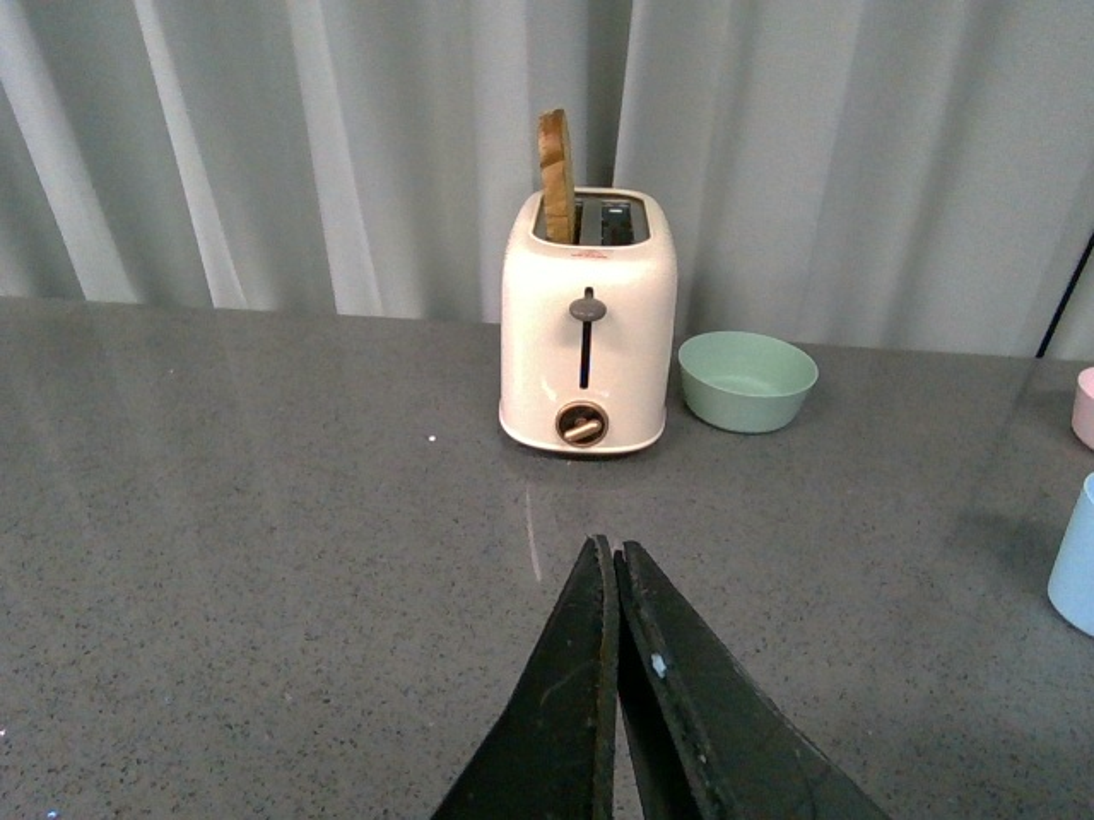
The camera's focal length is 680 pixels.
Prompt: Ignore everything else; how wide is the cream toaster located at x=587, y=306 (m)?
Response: Just about 0.125 m.

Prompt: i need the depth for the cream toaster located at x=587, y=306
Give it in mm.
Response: Close to 445 mm.

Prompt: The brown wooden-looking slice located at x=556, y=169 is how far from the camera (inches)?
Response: It's roughly 19.9 in from the lens.

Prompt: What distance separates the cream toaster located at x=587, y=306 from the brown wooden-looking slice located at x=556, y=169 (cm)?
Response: Roughly 12.8 cm.

